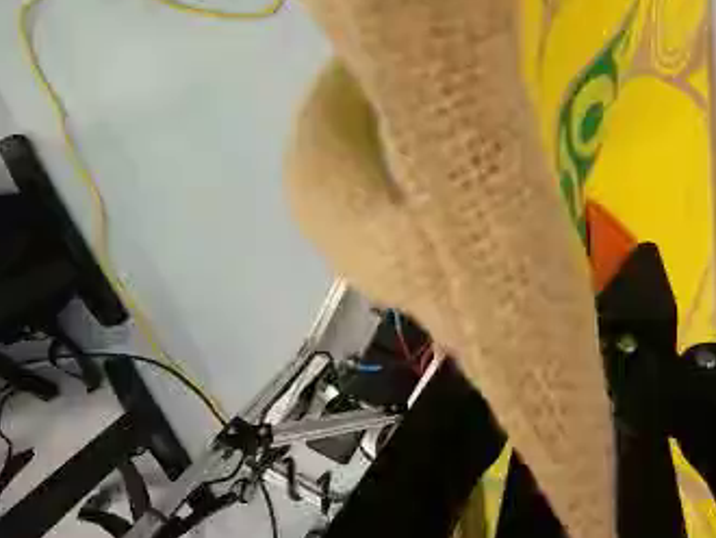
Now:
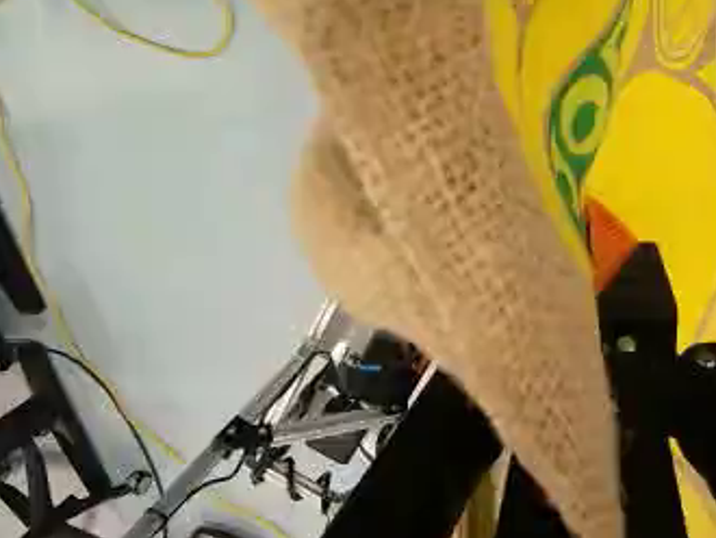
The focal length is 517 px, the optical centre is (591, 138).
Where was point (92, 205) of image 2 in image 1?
[165, 198]
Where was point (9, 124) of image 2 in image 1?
[72, 126]
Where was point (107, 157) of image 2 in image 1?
[175, 144]
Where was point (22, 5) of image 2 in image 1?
out of view
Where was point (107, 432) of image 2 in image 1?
[206, 441]
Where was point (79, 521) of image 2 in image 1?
out of view
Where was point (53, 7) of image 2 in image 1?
out of view
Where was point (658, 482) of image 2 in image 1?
on the gripper
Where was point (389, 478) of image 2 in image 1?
on the gripper
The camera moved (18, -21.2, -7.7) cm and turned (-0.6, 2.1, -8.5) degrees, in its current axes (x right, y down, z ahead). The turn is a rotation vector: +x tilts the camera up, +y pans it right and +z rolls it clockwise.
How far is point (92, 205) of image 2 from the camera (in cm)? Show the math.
In image 1: (165, 198)
Lens distortion: too large to triangulate
Depth ≈ 140.5 cm
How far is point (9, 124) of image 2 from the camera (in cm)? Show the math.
In image 1: (72, 126)
Lens distortion: too large to triangulate
Depth ≈ 136.9 cm
